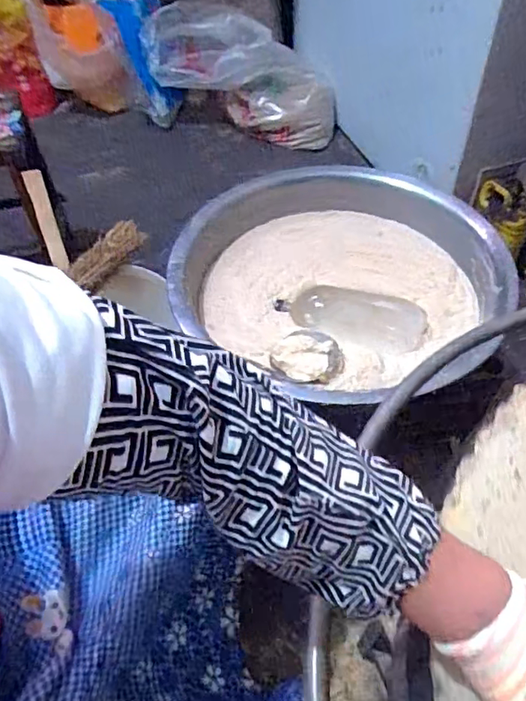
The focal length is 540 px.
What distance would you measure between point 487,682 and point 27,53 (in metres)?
2.29

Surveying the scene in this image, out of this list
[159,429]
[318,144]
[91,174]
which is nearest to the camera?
[159,429]

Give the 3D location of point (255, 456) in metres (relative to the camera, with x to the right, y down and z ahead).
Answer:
(-0.004, 0.058, 0.297)

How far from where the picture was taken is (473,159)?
4.287 ft

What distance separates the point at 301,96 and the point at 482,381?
4.568ft

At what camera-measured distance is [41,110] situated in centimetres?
209.4

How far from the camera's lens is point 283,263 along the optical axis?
38.03 inches

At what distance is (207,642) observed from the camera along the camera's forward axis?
22.40 inches

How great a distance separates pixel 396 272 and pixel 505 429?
0.51 metres

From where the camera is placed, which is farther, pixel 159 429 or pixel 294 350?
pixel 294 350

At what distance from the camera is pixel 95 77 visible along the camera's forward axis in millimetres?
1865

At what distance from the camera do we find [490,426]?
0.48 meters

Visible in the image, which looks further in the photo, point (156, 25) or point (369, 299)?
point (156, 25)

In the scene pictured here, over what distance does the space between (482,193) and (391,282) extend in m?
0.51

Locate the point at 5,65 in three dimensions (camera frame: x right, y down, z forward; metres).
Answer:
(-0.950, -1.054, 2.060)

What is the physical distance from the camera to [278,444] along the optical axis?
0.994 ft

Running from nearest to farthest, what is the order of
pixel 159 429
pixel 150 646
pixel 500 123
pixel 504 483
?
pixel 159 429, pixel 504 483, pixel 150 646, pixel 500 123

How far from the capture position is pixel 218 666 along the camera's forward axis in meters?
0.56

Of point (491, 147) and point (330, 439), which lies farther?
point (491, 147)

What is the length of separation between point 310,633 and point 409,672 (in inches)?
18.27

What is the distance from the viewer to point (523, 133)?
48.50 inches

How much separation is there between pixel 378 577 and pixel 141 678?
30.6 cm

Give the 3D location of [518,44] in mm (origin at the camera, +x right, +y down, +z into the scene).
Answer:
(533, -637, 1107)
